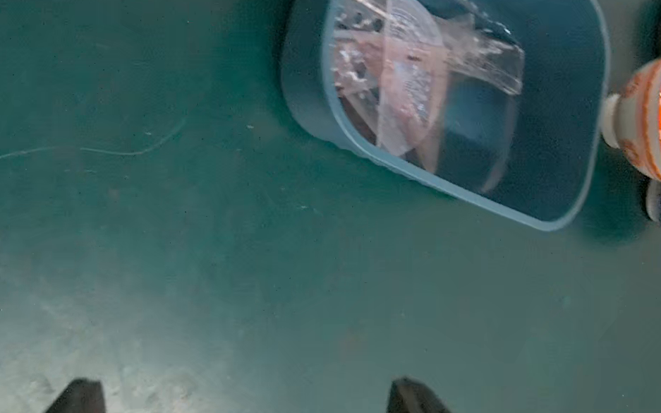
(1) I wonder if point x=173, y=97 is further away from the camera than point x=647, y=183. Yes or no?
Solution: No.
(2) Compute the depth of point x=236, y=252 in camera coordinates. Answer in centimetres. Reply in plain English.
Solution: The distance between the lens and point x=236, y=252 is 28.1 cm.
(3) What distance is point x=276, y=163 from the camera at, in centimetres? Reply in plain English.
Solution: From where the picture was taken, point x=276, y=163 is about 29.1 cm away.
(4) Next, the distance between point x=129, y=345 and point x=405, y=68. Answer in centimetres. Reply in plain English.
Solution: The estimated distance from point x=405, y=68 to point x=129, y=345 is 24.2 cm.
